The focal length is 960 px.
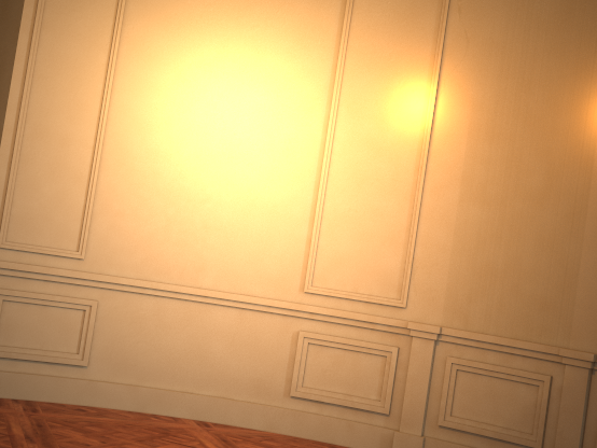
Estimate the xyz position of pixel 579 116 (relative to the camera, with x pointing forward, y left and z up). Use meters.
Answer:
(5.93, -1.74, 0.66)

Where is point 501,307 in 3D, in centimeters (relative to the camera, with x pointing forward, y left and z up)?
(607, -128, -53)

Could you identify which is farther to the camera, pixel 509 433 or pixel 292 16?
pixel 292 16

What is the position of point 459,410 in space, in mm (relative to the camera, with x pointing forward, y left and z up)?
(6133, -1028, -1193)

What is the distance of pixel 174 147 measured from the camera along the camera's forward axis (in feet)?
21.6

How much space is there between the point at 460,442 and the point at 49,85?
3.56m

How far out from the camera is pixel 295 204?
6581 millimetres

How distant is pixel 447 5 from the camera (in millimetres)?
6415

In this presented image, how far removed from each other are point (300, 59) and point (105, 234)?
180 cm

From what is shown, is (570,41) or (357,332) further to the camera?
(357,332)

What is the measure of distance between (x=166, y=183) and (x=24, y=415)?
5.90 ft

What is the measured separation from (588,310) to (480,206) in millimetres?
968

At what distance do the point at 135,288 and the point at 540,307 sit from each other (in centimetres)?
267

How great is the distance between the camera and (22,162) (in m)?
6.28

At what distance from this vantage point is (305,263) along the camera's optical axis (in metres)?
6.55

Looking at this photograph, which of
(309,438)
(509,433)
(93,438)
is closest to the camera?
(93,438)

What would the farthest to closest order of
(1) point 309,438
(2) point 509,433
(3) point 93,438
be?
(1) point 309,438
(2) point 509,433
(3) point 93,438

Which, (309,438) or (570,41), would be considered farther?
(309,438)

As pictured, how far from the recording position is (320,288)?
651 centimetres

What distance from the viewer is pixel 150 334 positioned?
6.53 metres

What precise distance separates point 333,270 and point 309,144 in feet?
2.90

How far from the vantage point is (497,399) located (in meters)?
6.02

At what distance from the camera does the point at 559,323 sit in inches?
230
